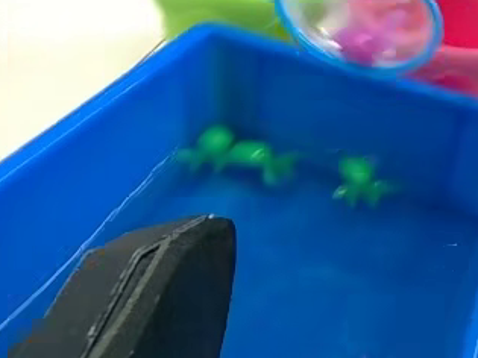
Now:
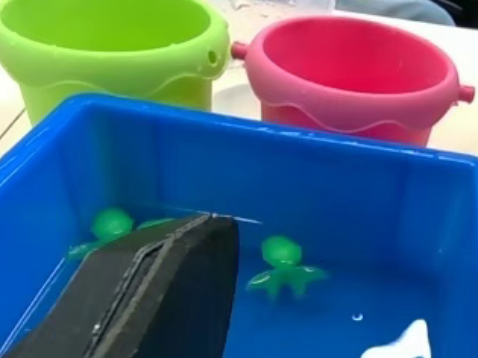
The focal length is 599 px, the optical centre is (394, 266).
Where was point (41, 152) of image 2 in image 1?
[168, 63]
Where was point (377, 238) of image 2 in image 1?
[432, 177]
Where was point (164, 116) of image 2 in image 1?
[268, 47]
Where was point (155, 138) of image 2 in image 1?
[259, 66]
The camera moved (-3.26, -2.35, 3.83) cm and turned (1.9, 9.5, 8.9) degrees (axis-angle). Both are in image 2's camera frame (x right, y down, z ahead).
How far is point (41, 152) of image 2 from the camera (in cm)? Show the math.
Match in image 1: (168, 63)
Lens distortion: small
Corrected for the turn = (168, 63) rotated by (-1.9, -9.5, -8.9) degrees = (19, 117)
Shift in y = 117 - 152 = -35 px
Pixels from centre = 117 - 266 = -149 px
Depth = (focal length * move down - pixels from centre * move ahead) / shift = (599 * (-2.35) - (-149) * 3.83) / (-35) = (-1407.65 - (-570.67)) / (-35) = -836.98 / (-35) = 23.9 cm
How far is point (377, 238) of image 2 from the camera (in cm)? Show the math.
Match in image 1: (432, 177)
Lens distortion: small
Corrected for the turn = (432, 177) rotated by (-1.9, -9.5, -8.9) degrees = (320, 200)
Shift in x = 320 - 377 = -57 px
Pixels from centre = 320 - 394 = -74 px
Depth = (focal length * move right - pixels from centre * move ahead) / shift = (599 * (-3.26) - (-74) * 3.83) / (-57) = (-1952.74 - (-283.42)) / (-57) = -1669.32 / (-57) = 29.3 cm
